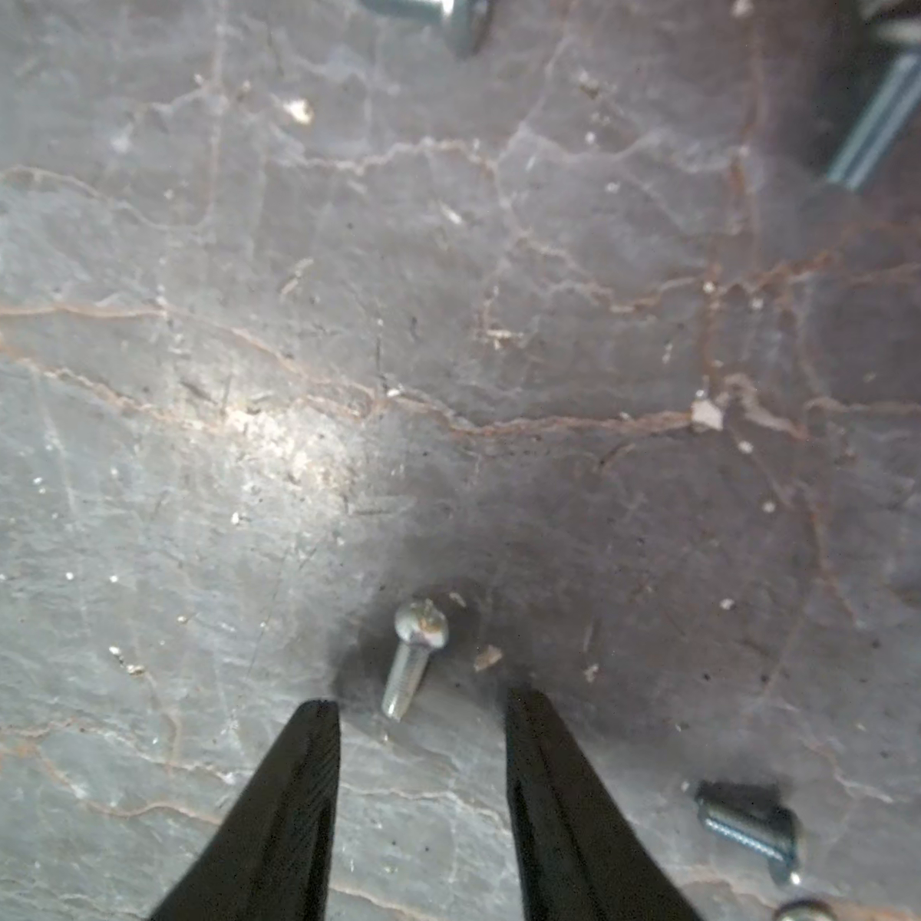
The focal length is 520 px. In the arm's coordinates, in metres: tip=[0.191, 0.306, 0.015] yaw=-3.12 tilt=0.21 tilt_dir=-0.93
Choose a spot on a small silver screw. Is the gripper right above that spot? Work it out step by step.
Small silver screw: pixel (774, 836)
Going straight down, the gripper lands at: (430, 712)
Offset right in the picture ≈ 0.063 m
Offset up in the picture ≈ -0.013 m
Picture right, in the arm's axes = (cos(yaw), sin(yaw)) = (cos(-3.12), sin(-3.12)) = (-1.000, -0.022)
Picture up, in the arm's axes = (-sin(yaw), cos(yaw)) = (0.022, -1.000)
Move = offset right * picture right + offset up * picture up = 0.063 * (-1.000, -0.022) + (-0.013) * (0.022, -1.000) = (-0.063, 0.012) m
New position = tip + move = (0.191, 0.306) + (-0.063, 0.012) = (0.128, 0.318) m
Distance to move = sqrt((-0.063)^2 + 0.012^2) = 0.064 m
Lined up (within 0.02 m)? 0.064 >= 0.02, so no
